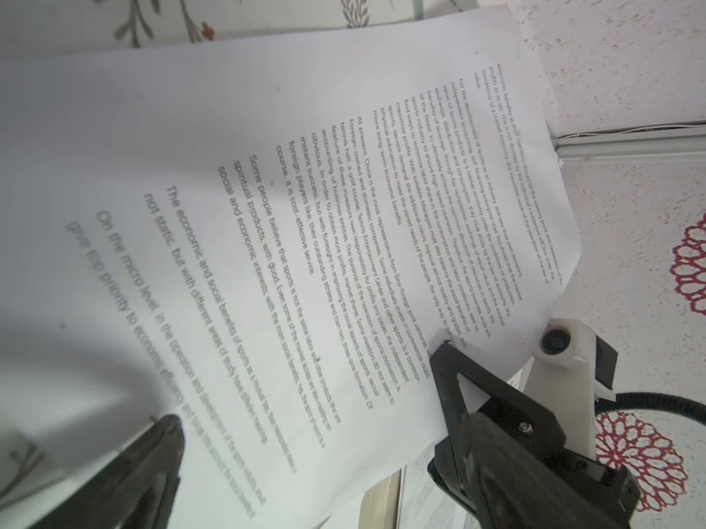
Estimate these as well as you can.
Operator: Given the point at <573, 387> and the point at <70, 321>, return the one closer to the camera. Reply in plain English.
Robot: The point at <70, 321> is closer to the camera.
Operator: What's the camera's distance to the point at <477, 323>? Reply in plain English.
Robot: Its depth is about 20.7 cm.
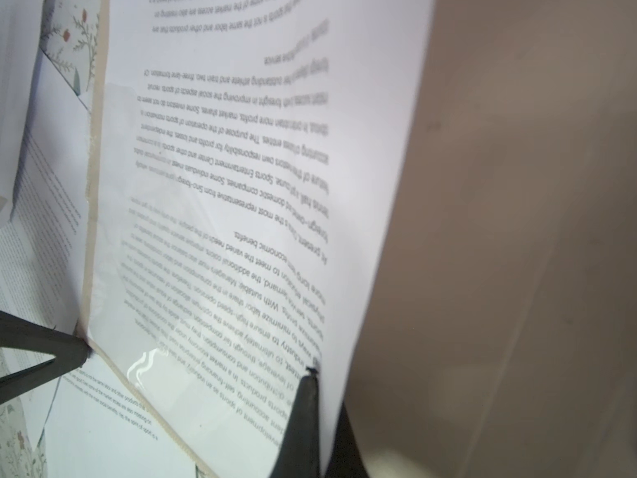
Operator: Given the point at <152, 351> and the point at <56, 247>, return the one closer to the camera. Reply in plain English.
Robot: The point at <152, 351> is closer to the camera.
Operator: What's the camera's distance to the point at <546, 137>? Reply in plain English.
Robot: Its depth is about 6.4 cm.
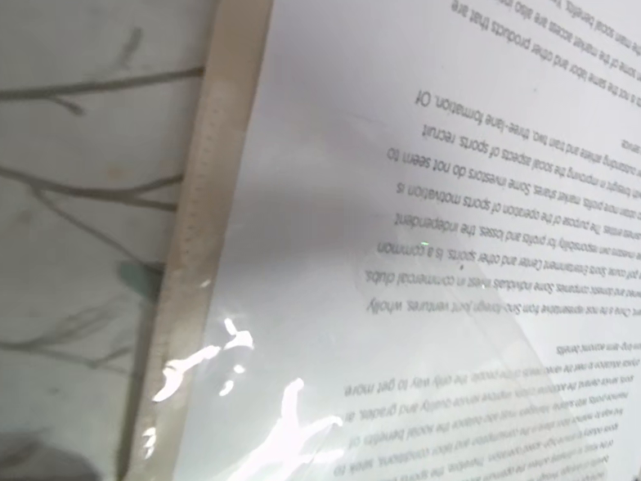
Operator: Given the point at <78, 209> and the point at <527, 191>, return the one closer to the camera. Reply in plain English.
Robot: The point at <78, 209> is closer to the camera.
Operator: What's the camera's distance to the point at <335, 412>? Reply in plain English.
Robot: Its depth is about 12.7 cm.
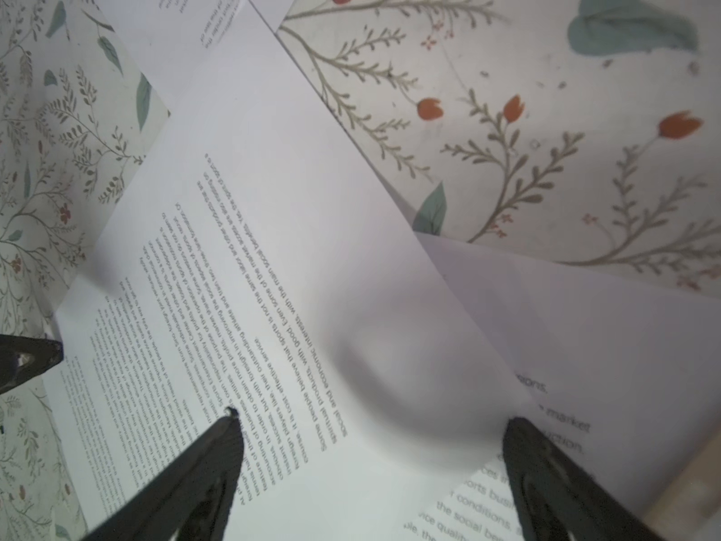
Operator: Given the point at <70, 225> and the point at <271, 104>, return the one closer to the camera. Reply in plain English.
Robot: The point at <271, 104> is closer to the camera.
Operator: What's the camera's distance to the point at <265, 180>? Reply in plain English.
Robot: Its depth is about 14.1 cm.
